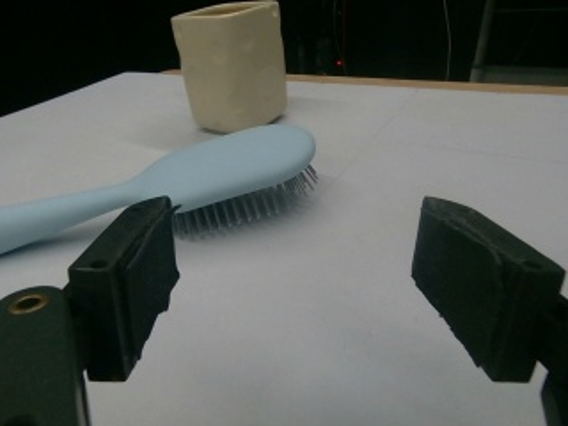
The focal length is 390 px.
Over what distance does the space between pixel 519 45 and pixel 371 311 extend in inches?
64.96

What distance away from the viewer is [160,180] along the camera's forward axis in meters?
0.228

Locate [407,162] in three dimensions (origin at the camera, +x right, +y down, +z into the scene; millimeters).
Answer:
(92, -38, 295)

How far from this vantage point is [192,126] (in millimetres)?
406

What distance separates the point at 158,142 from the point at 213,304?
0.237m

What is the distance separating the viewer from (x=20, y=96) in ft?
2.837

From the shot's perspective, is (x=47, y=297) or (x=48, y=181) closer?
(x=47, y=297)

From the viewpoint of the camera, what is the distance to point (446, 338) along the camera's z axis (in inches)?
6.42

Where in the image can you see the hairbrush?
(155, 189)

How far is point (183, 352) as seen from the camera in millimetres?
168

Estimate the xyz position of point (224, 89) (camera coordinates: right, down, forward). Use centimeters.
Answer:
(-5.3, -10.9, 33.8)

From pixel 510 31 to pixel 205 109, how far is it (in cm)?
150.9

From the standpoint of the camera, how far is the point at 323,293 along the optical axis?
0.191m

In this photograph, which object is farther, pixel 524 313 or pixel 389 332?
pixel 389 332

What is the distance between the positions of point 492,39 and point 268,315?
166.4cm

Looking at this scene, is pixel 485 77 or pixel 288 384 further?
pixel 485 77

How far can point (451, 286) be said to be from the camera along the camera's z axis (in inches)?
3.52

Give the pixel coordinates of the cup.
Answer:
[231,63]

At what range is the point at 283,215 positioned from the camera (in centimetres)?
25.0
